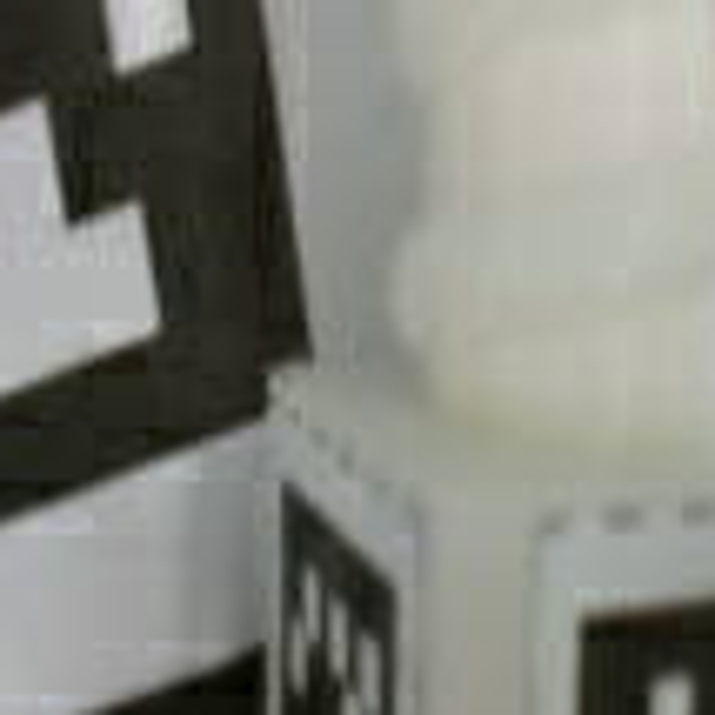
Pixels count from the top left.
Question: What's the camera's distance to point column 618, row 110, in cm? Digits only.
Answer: 6.0

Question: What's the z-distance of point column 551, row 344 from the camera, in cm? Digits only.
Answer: 6.1

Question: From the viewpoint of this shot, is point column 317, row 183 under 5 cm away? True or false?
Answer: false

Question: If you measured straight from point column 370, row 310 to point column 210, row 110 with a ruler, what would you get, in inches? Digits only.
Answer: 0.6

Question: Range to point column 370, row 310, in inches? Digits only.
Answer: 3.5

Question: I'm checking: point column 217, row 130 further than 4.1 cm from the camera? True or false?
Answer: true

